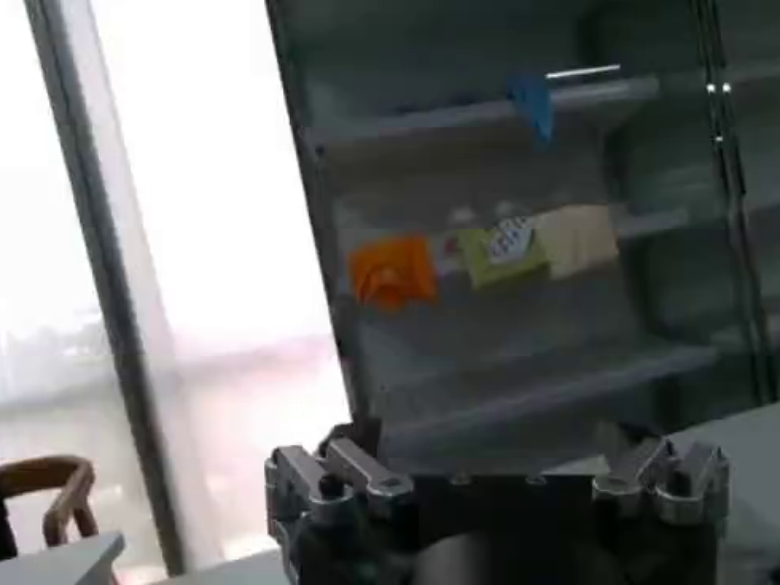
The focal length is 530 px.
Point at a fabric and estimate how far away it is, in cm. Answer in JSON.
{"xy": [492, 267], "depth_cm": 121.1}
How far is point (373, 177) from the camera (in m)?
1.551
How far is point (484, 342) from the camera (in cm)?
160.0
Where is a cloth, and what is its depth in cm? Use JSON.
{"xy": [393, 278], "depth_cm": 116.0}
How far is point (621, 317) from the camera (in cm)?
168.5
